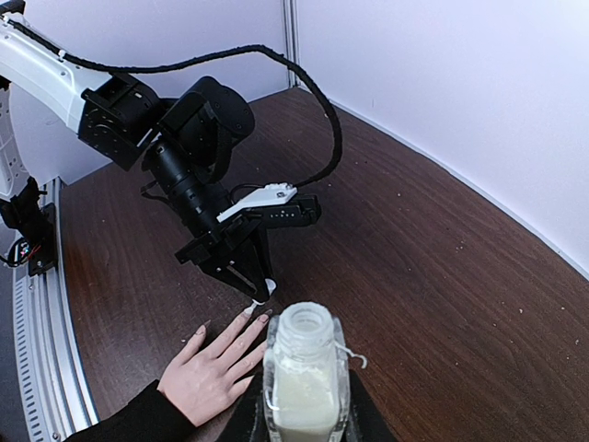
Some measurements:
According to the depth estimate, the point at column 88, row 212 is 53.2cm from the camera.
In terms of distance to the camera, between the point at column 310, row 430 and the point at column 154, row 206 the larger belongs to the point at column 154, row 206.
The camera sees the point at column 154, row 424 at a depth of 25.1cm.
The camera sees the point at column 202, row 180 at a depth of 29.5cm.
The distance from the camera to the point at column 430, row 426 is 27.1cm.
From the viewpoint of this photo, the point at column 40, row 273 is 42.3cm away.
